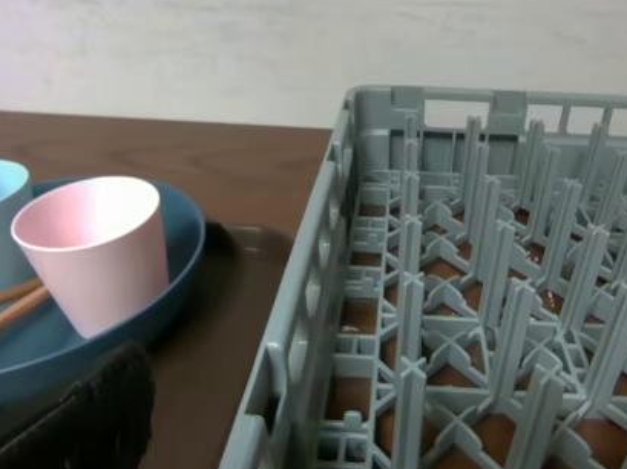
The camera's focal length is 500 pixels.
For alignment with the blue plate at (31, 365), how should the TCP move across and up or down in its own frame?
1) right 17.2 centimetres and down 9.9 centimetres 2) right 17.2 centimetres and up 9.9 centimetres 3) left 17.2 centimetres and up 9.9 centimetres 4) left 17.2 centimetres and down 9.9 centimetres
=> 4
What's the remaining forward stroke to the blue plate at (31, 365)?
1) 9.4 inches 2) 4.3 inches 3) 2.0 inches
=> 2
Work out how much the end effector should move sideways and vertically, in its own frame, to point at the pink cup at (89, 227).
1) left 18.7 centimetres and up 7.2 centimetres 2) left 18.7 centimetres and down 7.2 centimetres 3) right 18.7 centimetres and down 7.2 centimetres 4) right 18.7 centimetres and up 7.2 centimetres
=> 2
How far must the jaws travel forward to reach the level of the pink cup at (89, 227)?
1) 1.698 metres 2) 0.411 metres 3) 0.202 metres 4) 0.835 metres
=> 3
